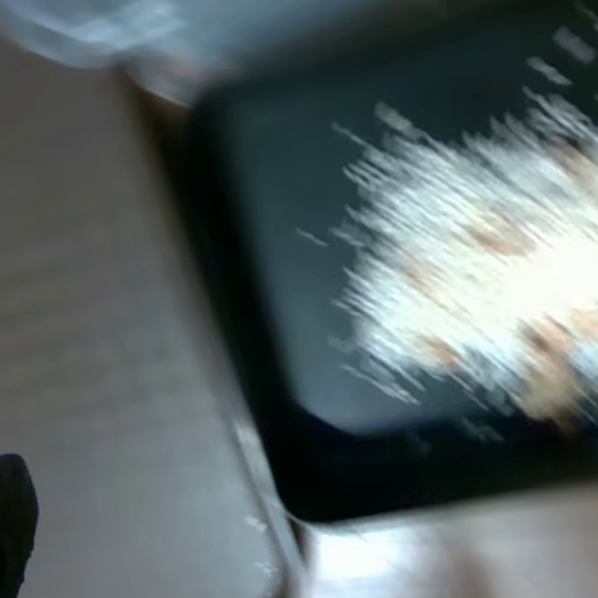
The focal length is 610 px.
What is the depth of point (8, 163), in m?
0.280
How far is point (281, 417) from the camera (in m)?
0.280
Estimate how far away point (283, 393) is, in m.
0.283
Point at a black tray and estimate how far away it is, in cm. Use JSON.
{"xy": [370, 455], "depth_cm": 28.7}
